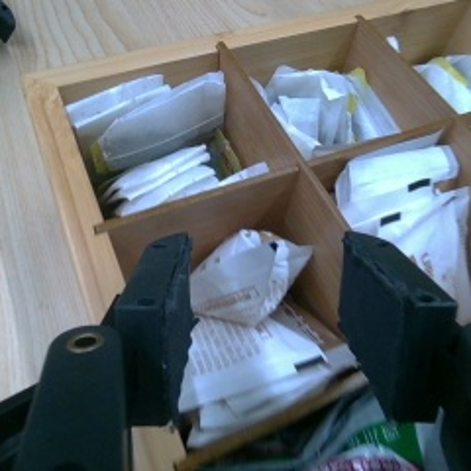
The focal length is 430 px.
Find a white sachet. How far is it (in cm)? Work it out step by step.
Location: (248, 273)
Edges: (216, 318), (271, 234)
Span in the image = √((271 - 216)² + (318 - 234)²) = 100 px
Real span ≈ 3.5 cm
Distance from the camera = focal length · real span / span in the image = 430 · 3.5 / 100 = 15.1 cm
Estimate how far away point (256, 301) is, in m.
0.142
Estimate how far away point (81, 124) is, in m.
0.157
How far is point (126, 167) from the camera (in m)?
0.186
